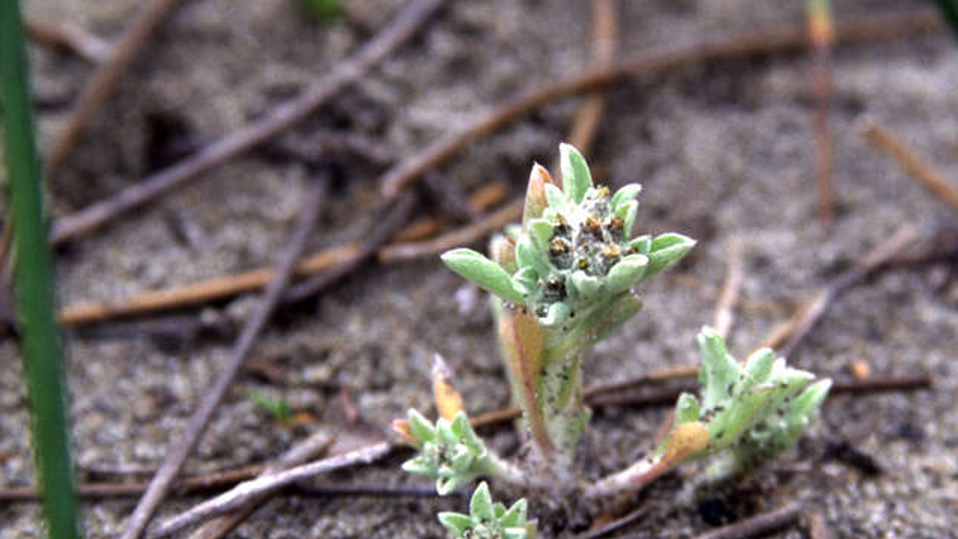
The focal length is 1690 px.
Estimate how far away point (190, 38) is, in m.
0.17
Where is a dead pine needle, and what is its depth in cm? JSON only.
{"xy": [677, 60], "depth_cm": 16.8}
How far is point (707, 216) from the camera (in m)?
0.16
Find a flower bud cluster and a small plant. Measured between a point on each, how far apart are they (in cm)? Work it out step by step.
Flower bud cluster: pixel (572, 250), depth ≈ 10.8 cm
Small plant: pixel (545, 371), depth ≈ 11.6 cm
Offset in the image plane ≈ 0.8 cm
Depth offset = 11.6 − 10.8 = 0.8 cm
Distance = √(offset in the image plane² + depth offset²) = √(0.8² + 0.8²) = 1.1 cm
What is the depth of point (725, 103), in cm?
16.9
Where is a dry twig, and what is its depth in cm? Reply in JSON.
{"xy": [309, 97], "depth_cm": 16.0}
